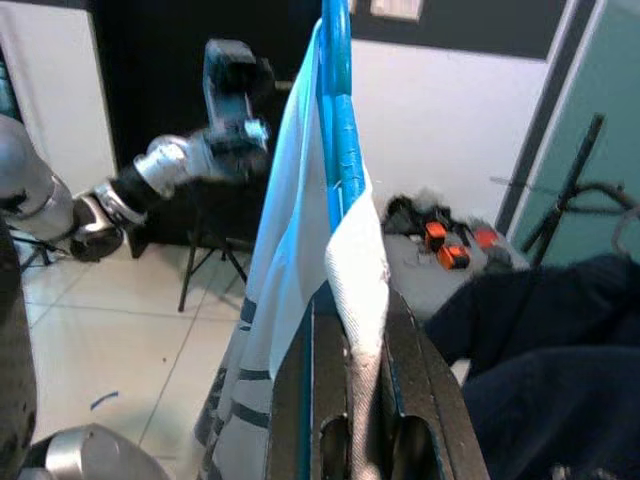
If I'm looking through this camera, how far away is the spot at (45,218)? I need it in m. Its depth is about 0.404m.
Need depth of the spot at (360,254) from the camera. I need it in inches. It's roughly 3.2in from the lens.
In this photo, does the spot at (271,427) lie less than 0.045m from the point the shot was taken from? nope
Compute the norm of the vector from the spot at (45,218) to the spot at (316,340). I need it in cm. Roughly 43.1cm in a straight line.
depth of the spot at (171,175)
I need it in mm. Looks like 453mm.
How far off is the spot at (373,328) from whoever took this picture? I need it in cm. Roughly 7.5cm from the viewpoint.
